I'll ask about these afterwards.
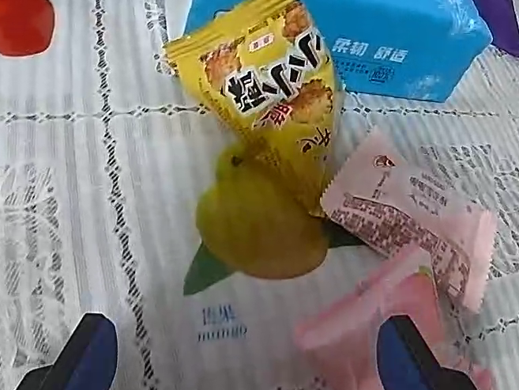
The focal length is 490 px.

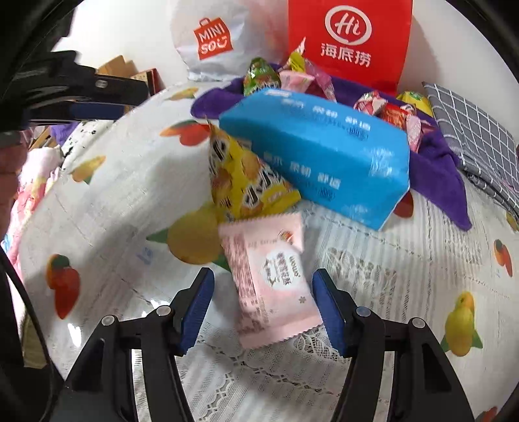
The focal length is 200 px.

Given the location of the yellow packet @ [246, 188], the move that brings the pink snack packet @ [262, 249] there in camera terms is 11 mm left, 39 mm up and 10 mm forward.
